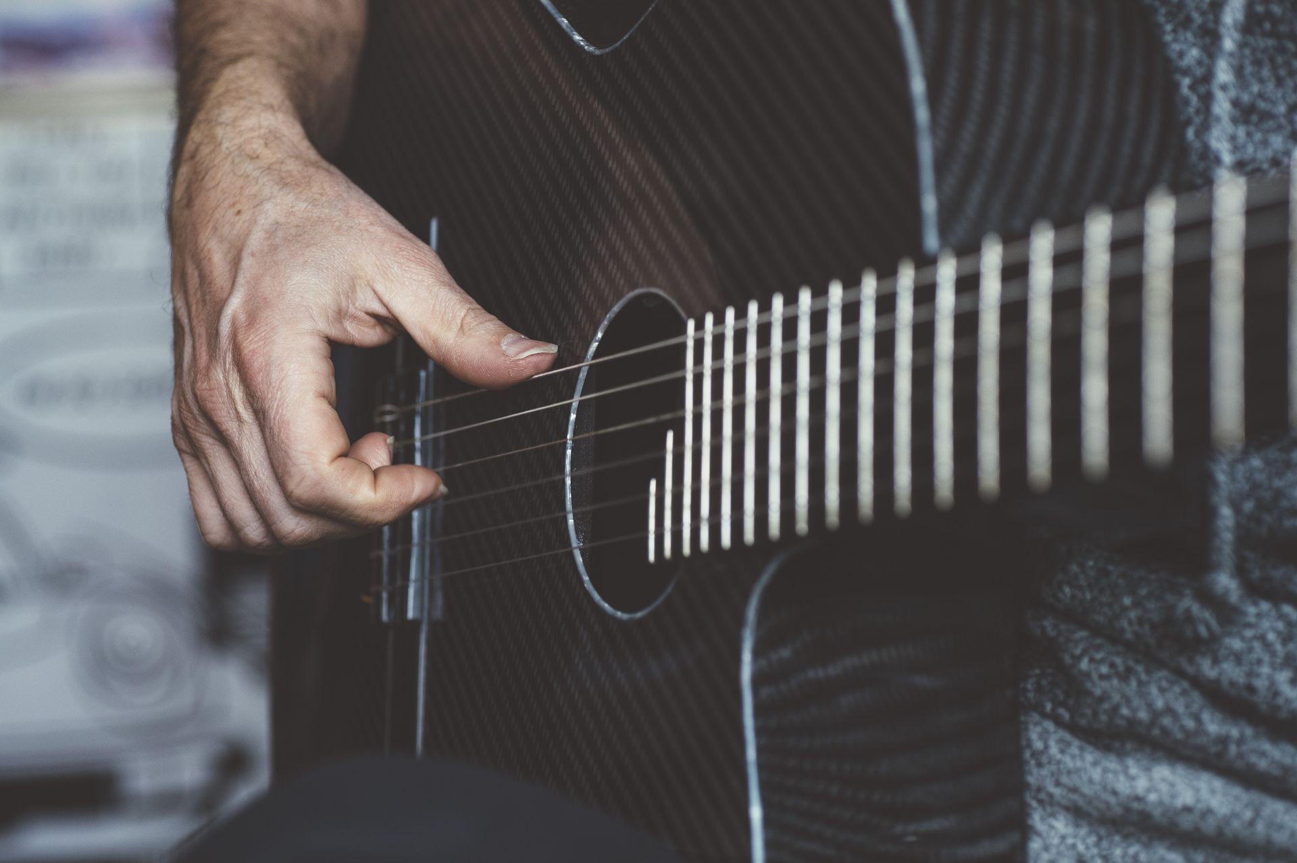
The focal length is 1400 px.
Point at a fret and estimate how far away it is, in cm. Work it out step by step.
Position in the image: (1157, 327)
Endpoints: (1157, 466), (1160, 190)
Span in pixels = √((1160 − 1157)² + (466 − 190)²) = 276 px
Physical span ≈ 5.3 cm
Depth = focal length × physical span ÷ span in pixels = 1400 × 5.3 ÷ 276 = 26.9 cm
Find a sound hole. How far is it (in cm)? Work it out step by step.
Position in the image: (623, 451)
Endpoints: (610, 612), (638, 290)
Span in pixels = √((638 − 610)² + (612 − 290)²) = 323 px
Physical span ≈ 8.9 cm
Depth = focal length × physical span ÷ span in pixels = 1400 × 8.9 ÷ 323 = 38.6 cm
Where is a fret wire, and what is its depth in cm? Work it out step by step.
Position in the image: (1229, 312)
Endpoints: (1226, 450), (1229, 175)
Span in pixels = √((1229 − 1226)² + (450 − 175)²) = 275 px
Physical span ≈ 5.1 cm
Depth = focal length × physical span ÷ span in pixels = 1400 × 5.1 ÷ 275 = 26.0 cm
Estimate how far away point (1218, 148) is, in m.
0.319
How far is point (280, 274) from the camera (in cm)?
41.8
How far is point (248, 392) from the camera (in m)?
0.417
